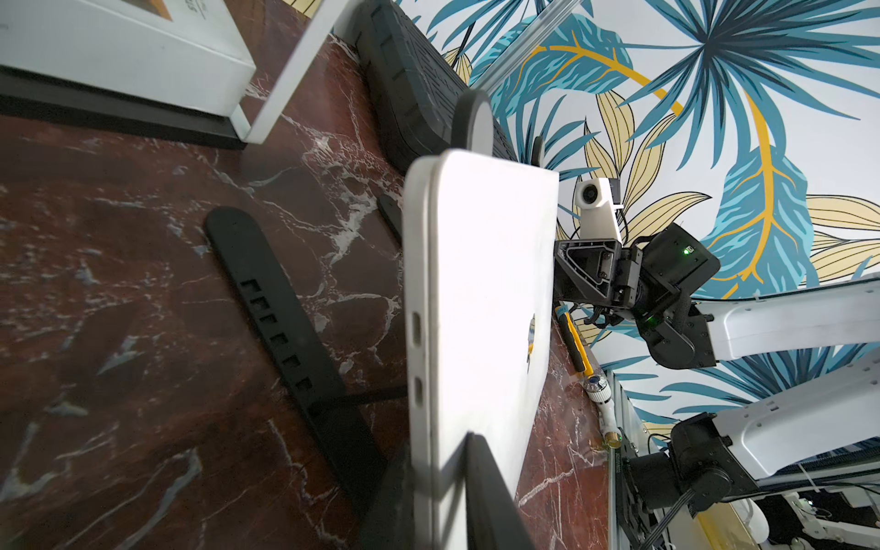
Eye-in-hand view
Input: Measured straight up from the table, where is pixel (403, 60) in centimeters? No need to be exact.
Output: 7
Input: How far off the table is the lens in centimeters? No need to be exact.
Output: 17
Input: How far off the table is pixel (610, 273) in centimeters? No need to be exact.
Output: 14
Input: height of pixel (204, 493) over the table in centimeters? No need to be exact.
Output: 0
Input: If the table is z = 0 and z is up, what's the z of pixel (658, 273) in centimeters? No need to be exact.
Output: 18
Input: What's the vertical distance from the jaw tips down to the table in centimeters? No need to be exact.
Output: 10
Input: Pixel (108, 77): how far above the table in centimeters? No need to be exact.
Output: 2
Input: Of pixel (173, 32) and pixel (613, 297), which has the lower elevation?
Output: pixel (173, 32)
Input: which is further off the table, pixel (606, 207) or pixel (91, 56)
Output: pixel (606, 207)
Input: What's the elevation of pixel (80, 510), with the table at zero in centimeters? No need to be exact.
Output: 0
